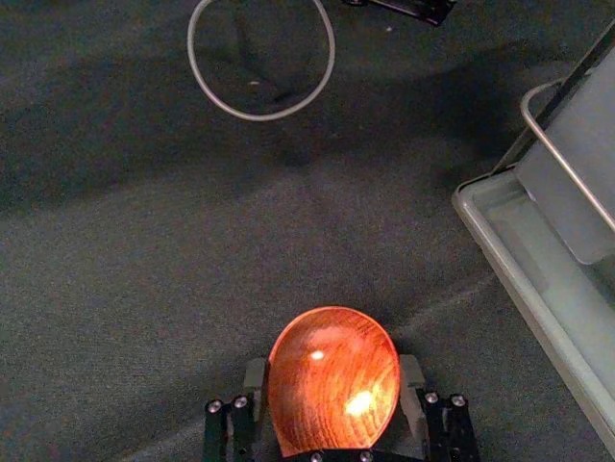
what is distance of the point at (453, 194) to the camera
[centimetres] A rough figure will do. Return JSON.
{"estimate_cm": 24}
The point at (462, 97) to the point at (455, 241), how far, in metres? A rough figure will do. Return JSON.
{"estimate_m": 0.12}
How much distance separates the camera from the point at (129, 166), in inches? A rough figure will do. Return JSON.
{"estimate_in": 10}
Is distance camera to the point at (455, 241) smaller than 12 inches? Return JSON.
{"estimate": true}
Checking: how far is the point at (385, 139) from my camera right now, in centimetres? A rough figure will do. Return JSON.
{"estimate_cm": 26}
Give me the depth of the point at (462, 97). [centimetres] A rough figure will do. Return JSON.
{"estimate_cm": 28}
